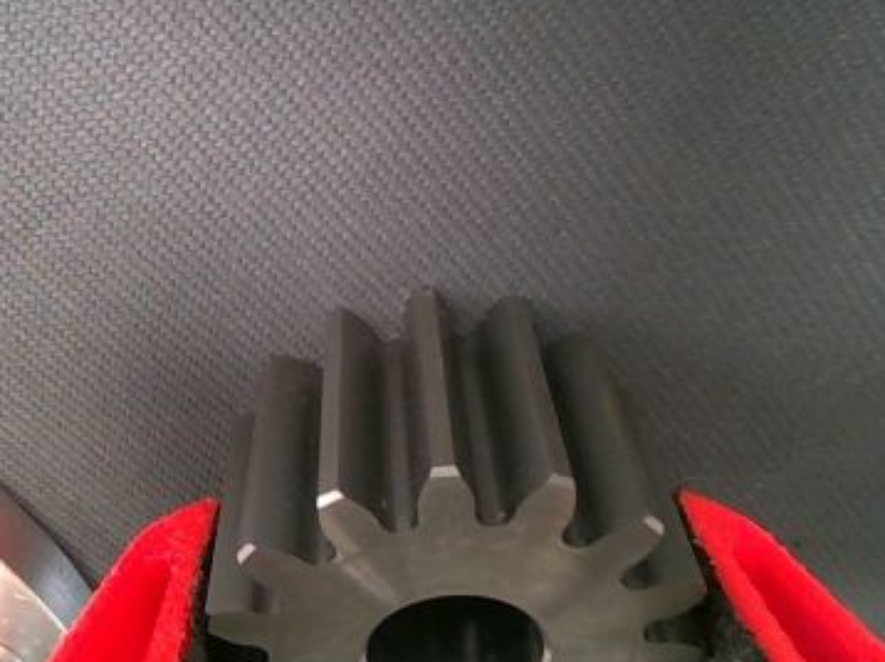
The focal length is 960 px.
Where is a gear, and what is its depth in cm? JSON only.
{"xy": [458, 574], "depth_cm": 7.5}
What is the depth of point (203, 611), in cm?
8.0
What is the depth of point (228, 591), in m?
0.078
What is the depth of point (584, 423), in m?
0.083
